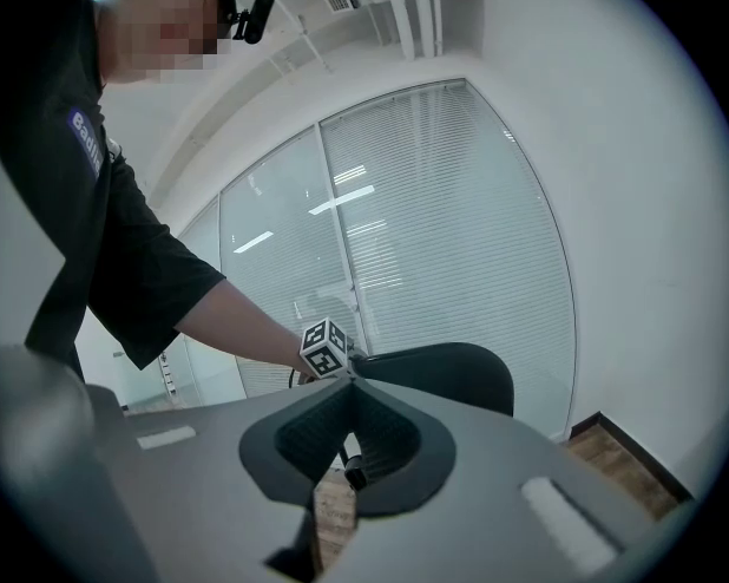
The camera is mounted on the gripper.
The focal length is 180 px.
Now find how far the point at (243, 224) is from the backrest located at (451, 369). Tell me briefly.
It's about 58.3 inches.

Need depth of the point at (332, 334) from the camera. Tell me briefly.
That's 13.0 inches.

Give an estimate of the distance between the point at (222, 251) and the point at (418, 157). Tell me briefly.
approx 60.4 inches

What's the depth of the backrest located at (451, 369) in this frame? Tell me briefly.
Somewhere near 13.1 inches.

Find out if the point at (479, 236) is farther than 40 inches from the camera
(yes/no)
no

